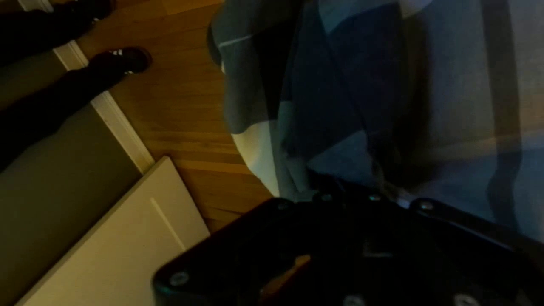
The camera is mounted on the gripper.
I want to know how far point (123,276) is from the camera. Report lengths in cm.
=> 161
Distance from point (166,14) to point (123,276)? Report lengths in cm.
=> 129
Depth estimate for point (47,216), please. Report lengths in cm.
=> 142
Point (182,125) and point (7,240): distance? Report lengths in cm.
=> 86
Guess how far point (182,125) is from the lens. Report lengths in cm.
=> 155
